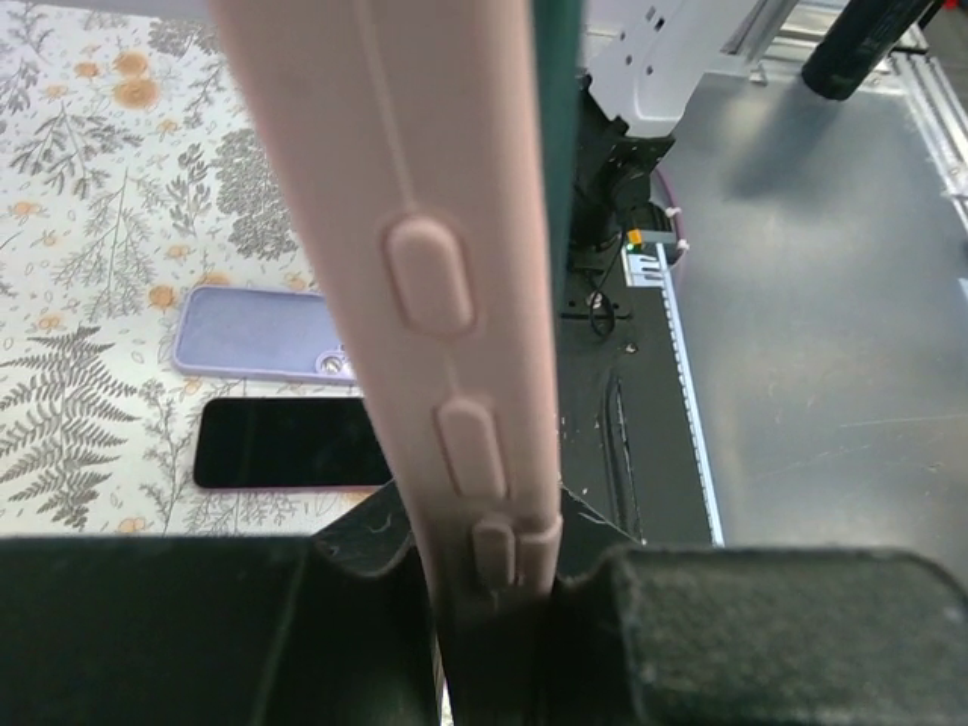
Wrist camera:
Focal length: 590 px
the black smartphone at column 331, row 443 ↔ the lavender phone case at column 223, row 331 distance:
13 centimetres
